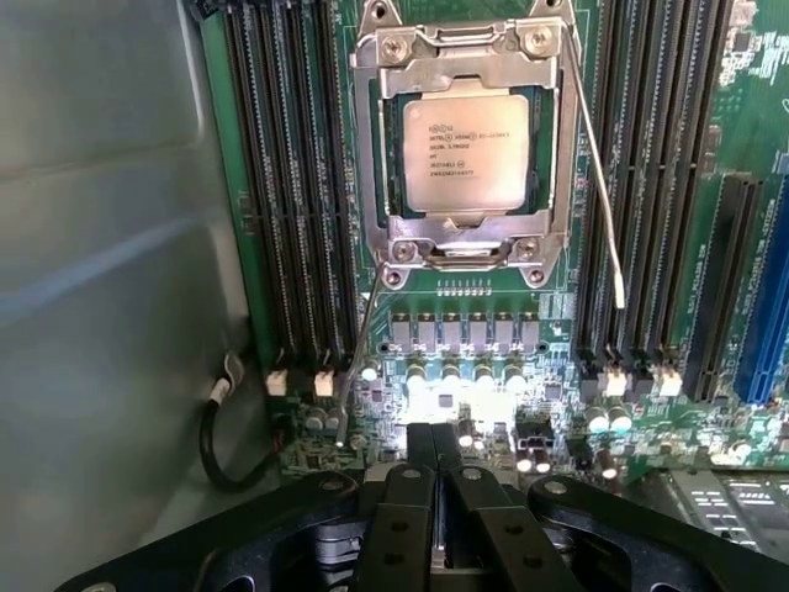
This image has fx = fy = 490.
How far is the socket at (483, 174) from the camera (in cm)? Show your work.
Actual size ~ 8.5 cm
Edge pixels: (472, 23), (491, 269)
Apparent size = sqrt((491 - 472)**2 + (269 - 23)**2) = 247 px
Distance from the camera = focal length * actual size / apparent size = 490 * 8.5 / 247 = 16.9 cm
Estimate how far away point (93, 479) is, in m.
0.122
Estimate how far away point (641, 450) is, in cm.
22.1
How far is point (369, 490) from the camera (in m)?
0.108
